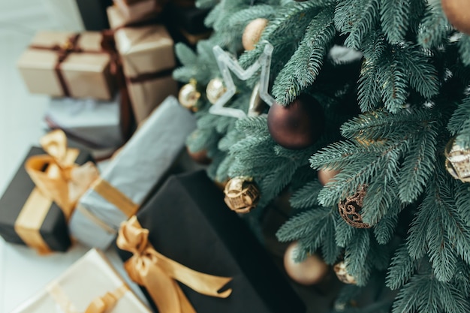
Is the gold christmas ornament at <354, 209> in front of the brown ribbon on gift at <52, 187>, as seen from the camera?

Yes.

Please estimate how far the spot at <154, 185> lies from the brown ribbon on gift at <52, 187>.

7.5 inches.

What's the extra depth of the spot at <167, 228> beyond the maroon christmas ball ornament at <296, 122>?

9.1 inches.

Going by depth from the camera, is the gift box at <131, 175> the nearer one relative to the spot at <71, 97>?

Yes.

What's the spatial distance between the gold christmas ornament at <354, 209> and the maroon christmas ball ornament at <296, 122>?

5.4 inches.

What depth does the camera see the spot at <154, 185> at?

47.2 inches.

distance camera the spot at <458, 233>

30.6 inches.

